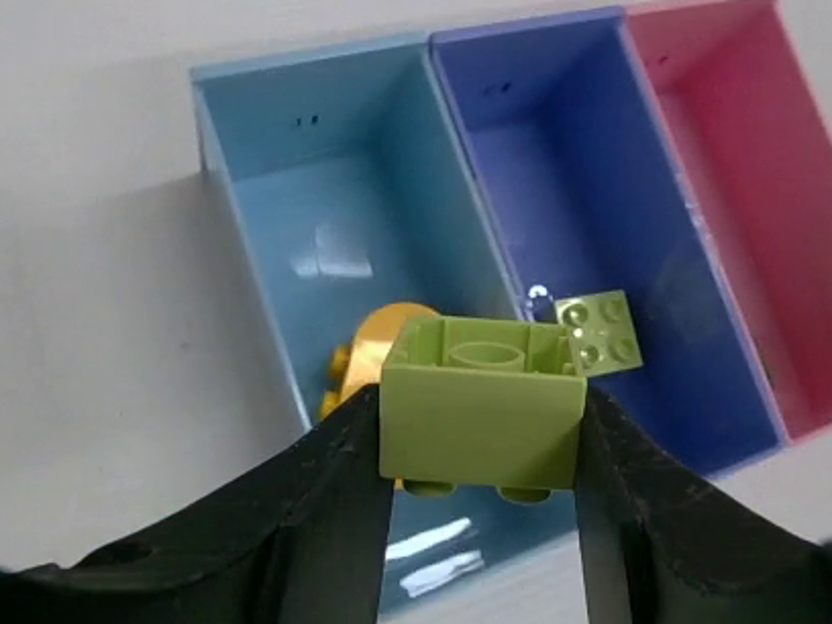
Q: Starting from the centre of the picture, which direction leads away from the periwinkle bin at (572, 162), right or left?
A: Left.
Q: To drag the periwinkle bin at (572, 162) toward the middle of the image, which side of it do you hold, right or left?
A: Left.
